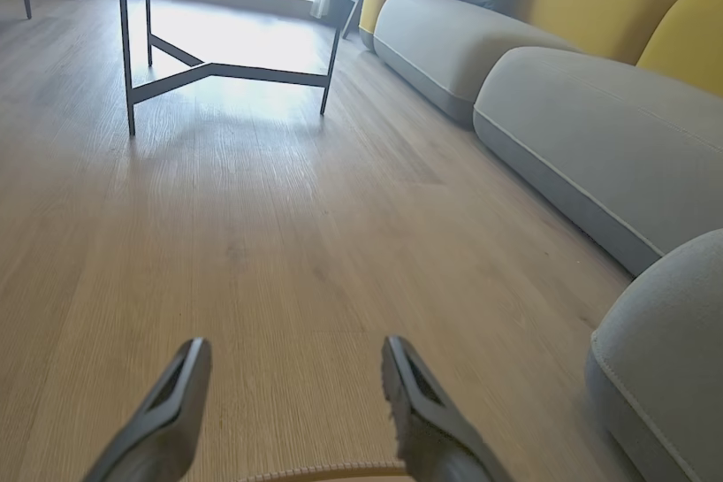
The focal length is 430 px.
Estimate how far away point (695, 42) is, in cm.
130.9
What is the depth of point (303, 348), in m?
0.69
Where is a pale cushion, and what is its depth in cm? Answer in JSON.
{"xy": [664, 165], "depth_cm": 88.7}
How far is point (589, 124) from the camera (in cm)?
106.9
